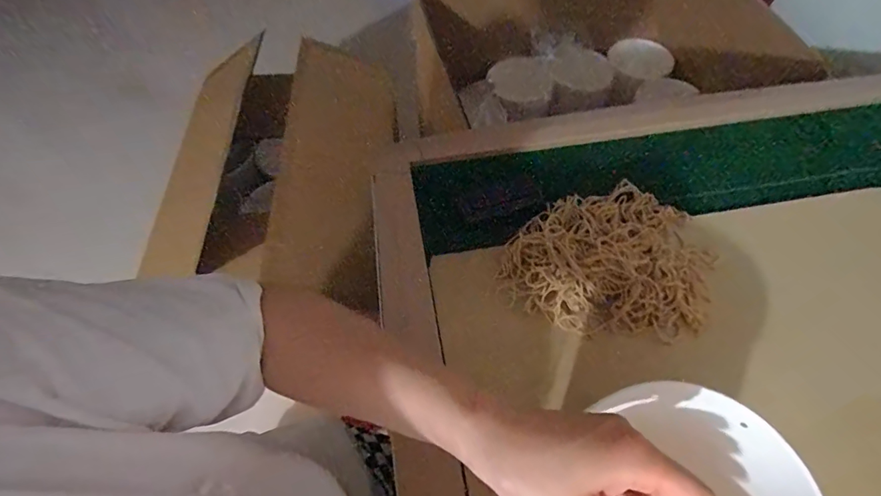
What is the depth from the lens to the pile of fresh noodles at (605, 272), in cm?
47.4
